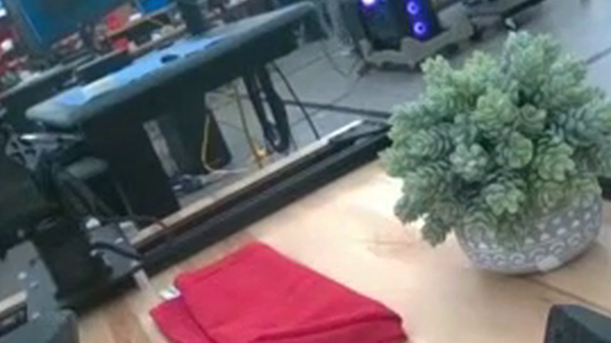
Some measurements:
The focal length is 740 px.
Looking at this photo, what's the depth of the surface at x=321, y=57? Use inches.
roughly 188.4 in

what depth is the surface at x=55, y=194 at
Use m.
roughly 0.704 m

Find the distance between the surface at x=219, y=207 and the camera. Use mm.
roughly 842 mm

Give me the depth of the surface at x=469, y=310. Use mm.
roughly 477 mm

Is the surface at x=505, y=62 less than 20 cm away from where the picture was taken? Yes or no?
no

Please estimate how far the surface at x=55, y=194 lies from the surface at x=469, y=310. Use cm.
roughly 42.2 cm

